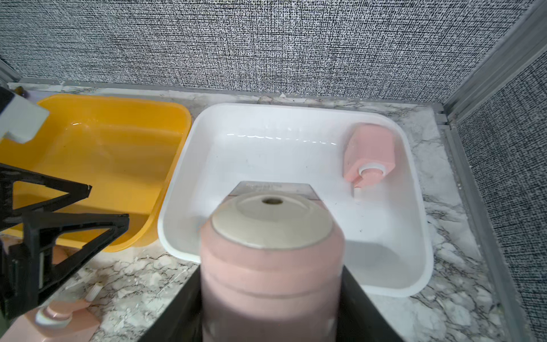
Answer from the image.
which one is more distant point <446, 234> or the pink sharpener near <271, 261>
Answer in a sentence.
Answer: Looking at point <446, 234> and the pink sharpener near <271, 261>, the one further back is point <446, 234>.
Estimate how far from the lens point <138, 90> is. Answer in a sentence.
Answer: The range from the camera to point <138, 90> is 499 mm.
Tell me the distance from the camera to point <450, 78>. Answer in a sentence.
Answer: From the viewpoint of this photo, point <450, 78> is 398 mm away.
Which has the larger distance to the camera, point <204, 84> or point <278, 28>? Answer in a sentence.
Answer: Of the two, point <204, 84> and point <278, 28>, the farther is point <204, 84>.
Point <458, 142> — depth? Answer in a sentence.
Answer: The camera depth at point <458, 142> is 410 mm.
